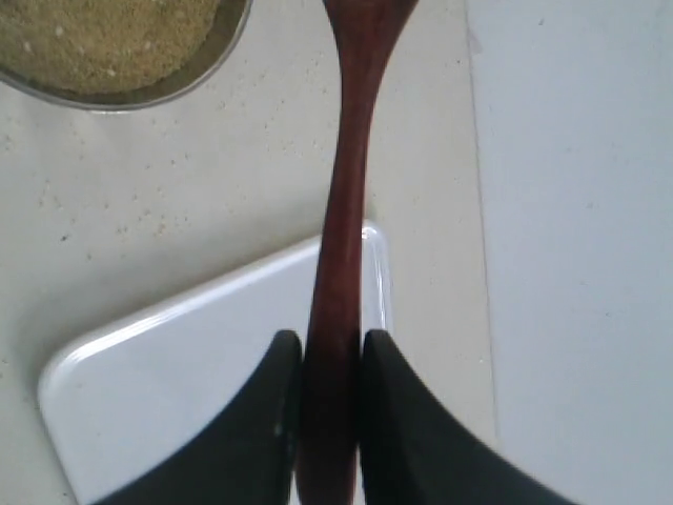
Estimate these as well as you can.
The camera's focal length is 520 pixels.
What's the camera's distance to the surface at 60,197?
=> 27cm.
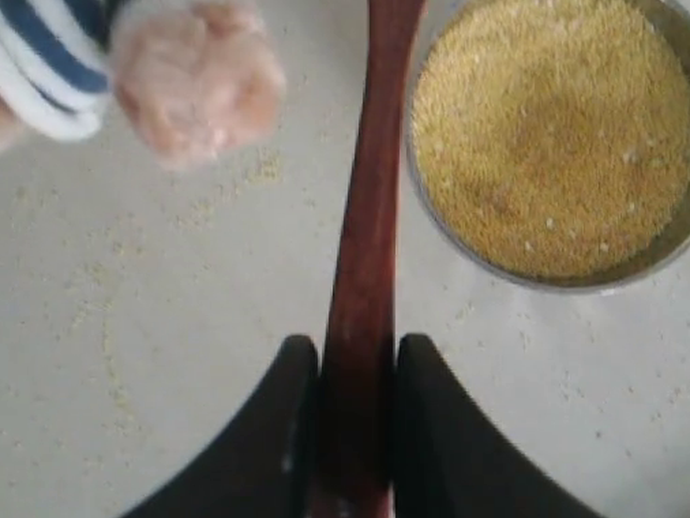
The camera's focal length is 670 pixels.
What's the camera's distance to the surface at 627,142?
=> 30cm.
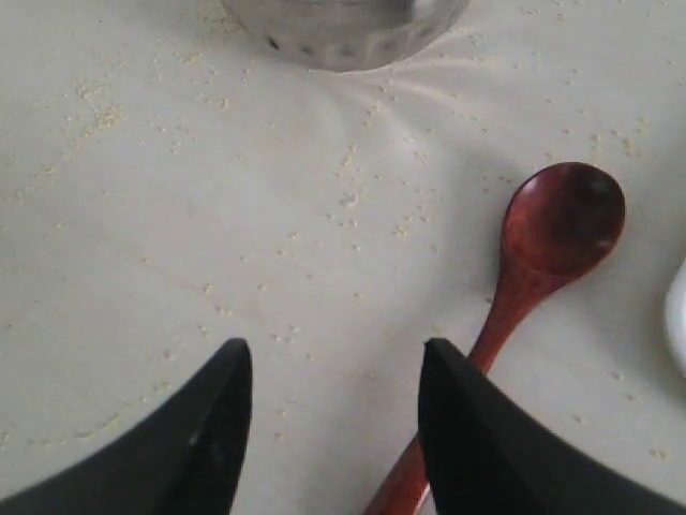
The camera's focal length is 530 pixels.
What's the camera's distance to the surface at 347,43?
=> 21cm.
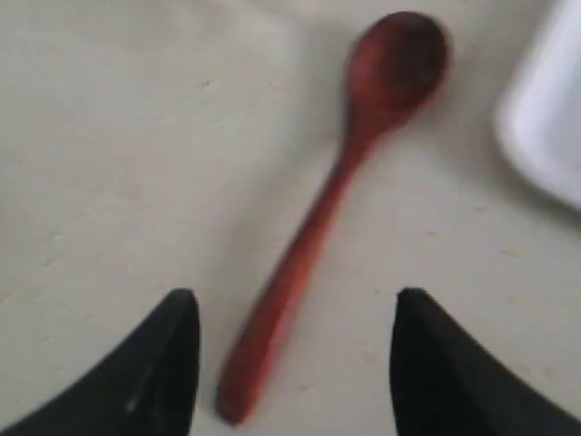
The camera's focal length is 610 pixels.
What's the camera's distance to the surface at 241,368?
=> 21cm.
